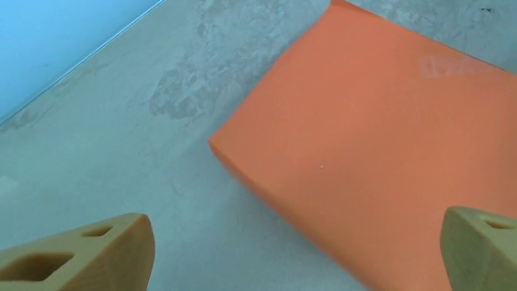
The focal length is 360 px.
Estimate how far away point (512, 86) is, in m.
0.215
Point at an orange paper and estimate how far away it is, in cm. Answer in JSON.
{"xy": [374, 128], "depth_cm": 22.0}
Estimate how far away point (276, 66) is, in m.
0.268
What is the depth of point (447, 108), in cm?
21.6
